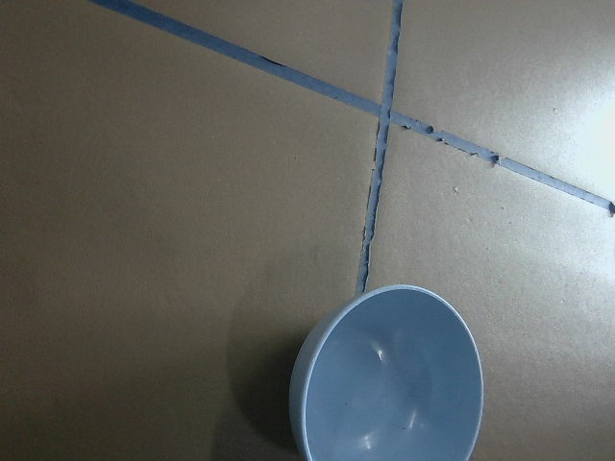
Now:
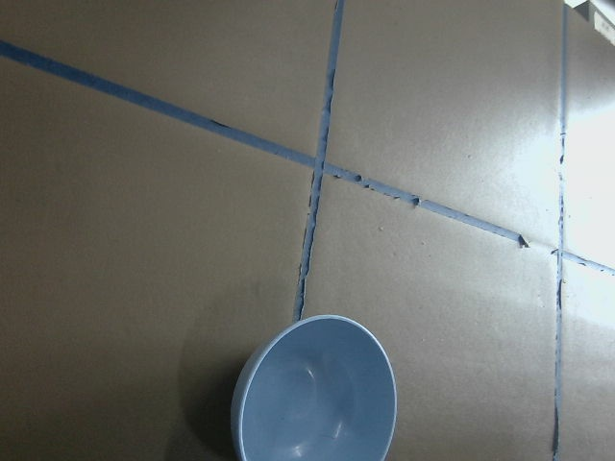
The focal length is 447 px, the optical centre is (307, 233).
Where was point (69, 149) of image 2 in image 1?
[101, 85]
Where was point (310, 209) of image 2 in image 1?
[375, 164]
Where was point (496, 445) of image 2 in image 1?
[583, 441]
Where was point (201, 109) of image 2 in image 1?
[251, 44]
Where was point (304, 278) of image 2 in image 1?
[368, 243]
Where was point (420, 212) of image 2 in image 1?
[499, 172]
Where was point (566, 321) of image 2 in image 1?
out of view
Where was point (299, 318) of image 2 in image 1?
[363, 289]
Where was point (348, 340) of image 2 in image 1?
[425, 315]
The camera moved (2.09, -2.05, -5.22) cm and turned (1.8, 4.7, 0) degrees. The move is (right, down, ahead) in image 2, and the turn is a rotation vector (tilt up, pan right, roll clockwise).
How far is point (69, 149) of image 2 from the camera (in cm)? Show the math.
In image 1: (101, 85)
Lens distortion: small
With the camera's turn undone = (101, 85) rotated by (-1.8, -4.7, 0) degrees = (57, 95)
Disparity in y = 95 − 149 = -54 px
Pixels from centre = 95 − 233 = -138 px
Depth = (focal length × move down − pixels from centre × move ahead) / disparity = (447 × (-2.05) − (-138) × (-5.22)) / (-54) = (-916.35 − 720.36) / (-54) = -1636.71 / (-54) = 30.3 cm
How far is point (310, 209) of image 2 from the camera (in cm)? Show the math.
In image 1: (375, 164)
Lens distortion: small
With the camera's turn undone = (375, 164) rotated by (-1.8, -4.7, 0) degrees = (338, 179)
Disparity in y = 179 − 209 = -30 px
Pixels from centre = 179 − 233 = -54 px
Depth = (focal length × move down − pixels from centre × move ahead) / disparity = (447 × (-2.05) − (-54) × (-5.22)) / (-30) = (-916.35 − 281.88) / (-30) = -1198.23 / (-30) = 39.9 cm
